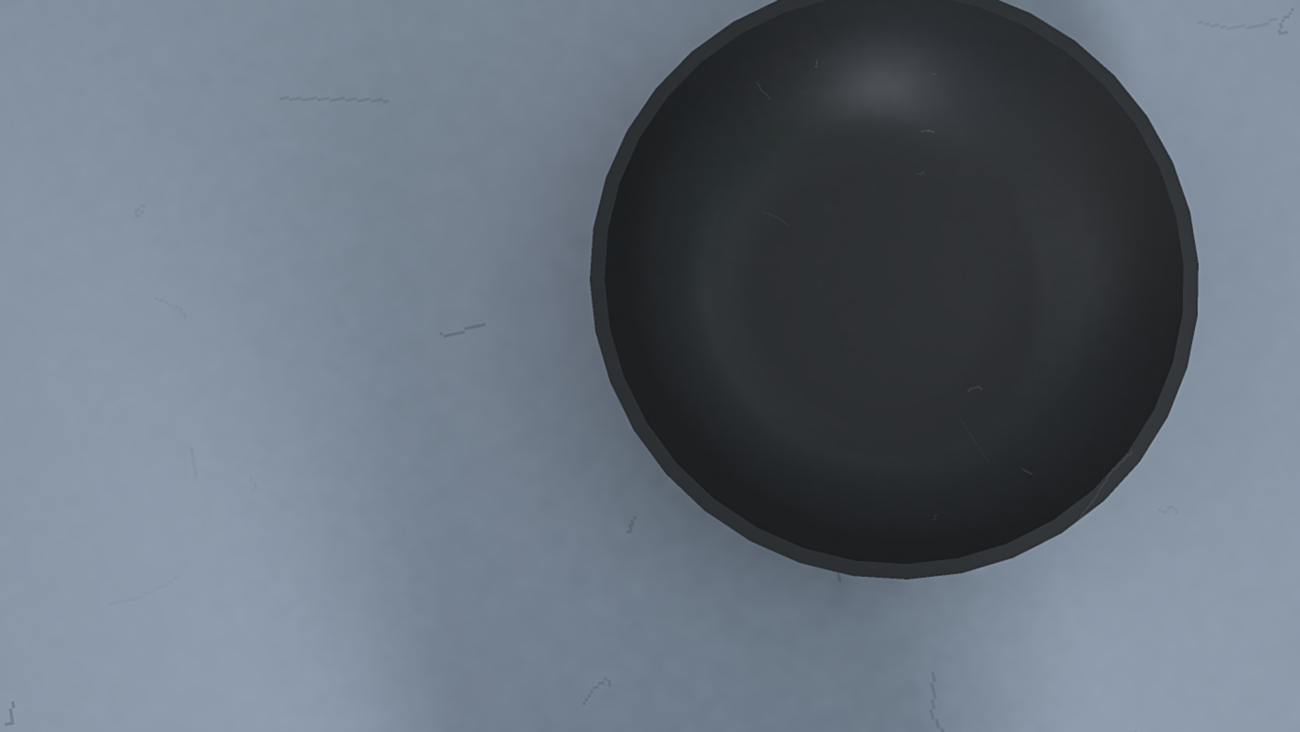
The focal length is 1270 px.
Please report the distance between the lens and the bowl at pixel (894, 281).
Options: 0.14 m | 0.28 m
0.28 m
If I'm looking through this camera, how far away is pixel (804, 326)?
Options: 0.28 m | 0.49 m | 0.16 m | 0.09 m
0.28 m
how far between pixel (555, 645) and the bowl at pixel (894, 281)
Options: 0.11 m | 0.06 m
0.11 m
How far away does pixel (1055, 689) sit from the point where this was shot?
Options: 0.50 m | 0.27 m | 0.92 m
0.27 m
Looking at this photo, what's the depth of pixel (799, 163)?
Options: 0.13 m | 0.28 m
0.28 m
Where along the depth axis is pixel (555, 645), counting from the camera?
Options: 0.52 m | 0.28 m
0.28 m
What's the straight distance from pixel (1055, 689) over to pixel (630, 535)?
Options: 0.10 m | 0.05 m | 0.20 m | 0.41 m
0.10 m
